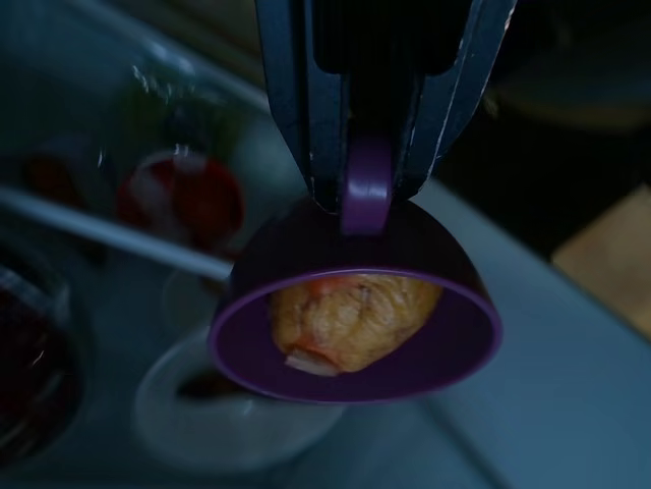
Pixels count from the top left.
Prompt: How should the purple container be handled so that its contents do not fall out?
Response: Keep its opening facing upward.

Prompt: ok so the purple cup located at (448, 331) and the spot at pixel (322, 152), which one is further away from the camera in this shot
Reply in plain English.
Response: It's the purple cup located at (448, 331).

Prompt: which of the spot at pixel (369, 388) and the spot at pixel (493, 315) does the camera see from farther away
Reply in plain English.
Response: The spot at pixel (369, 388) sits farther back.

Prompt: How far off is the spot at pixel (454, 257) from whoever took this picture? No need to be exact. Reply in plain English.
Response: 111 mm, roughly.

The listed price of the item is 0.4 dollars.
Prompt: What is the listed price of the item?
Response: 0.4 dollars

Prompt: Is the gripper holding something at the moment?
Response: Yes, it is.

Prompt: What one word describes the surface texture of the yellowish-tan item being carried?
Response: Wrinkled

